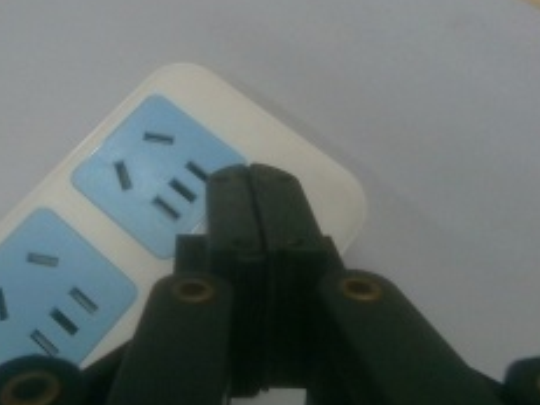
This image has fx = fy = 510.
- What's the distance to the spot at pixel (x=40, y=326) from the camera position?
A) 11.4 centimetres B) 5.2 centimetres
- A
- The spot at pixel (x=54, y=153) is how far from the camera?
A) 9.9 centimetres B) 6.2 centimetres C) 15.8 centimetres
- C
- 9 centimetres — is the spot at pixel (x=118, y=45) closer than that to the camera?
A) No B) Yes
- A
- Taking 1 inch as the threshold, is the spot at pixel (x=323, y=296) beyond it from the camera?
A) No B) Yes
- B
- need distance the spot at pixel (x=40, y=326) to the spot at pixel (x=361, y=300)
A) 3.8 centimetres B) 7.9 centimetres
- B
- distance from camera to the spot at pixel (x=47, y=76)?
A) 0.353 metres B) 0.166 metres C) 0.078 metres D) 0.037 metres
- B
